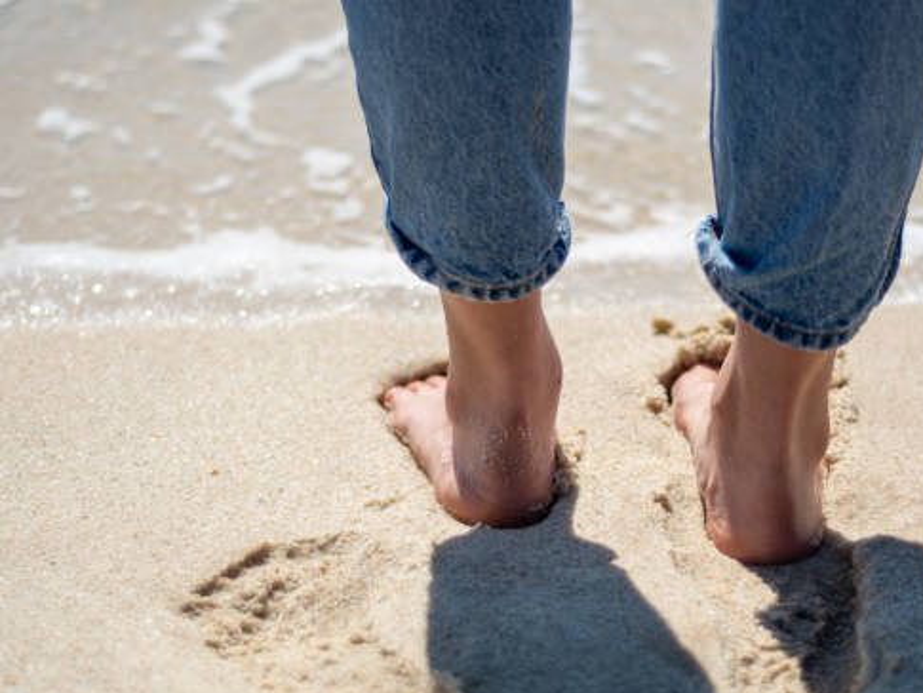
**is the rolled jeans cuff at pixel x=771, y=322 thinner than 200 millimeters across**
Yes

